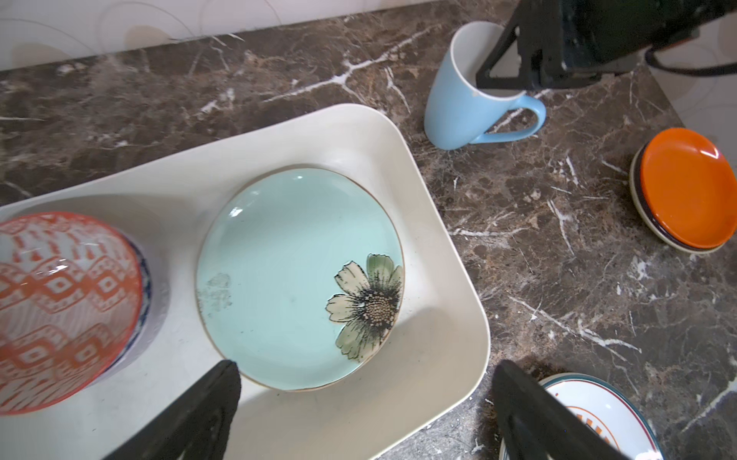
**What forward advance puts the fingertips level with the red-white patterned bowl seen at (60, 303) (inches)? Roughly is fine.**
~3 inches

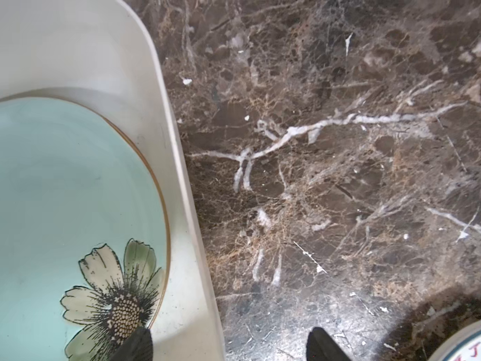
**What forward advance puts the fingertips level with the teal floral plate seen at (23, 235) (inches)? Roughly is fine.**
~4 inches

